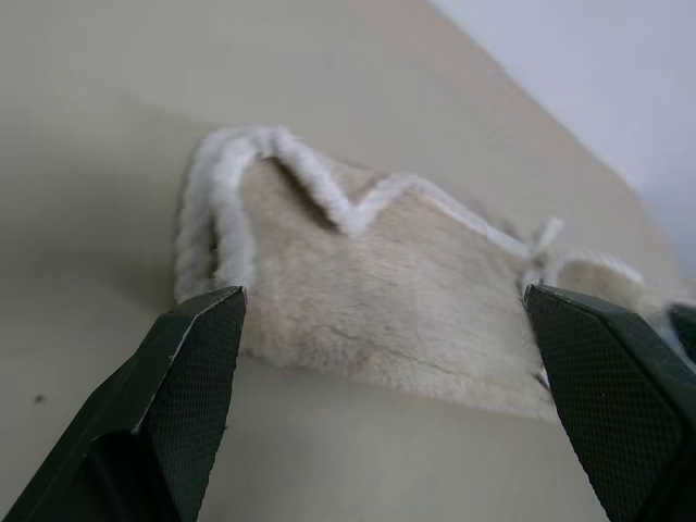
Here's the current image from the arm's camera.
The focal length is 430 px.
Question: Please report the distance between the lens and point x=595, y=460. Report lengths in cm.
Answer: Looks like 7.3 cm.

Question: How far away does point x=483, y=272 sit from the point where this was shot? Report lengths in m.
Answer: 0.259 m.

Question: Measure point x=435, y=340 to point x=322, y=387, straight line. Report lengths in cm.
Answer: Straight line: 6.9 cm.

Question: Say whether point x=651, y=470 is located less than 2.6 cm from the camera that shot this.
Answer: no

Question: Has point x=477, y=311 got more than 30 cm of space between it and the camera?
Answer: no

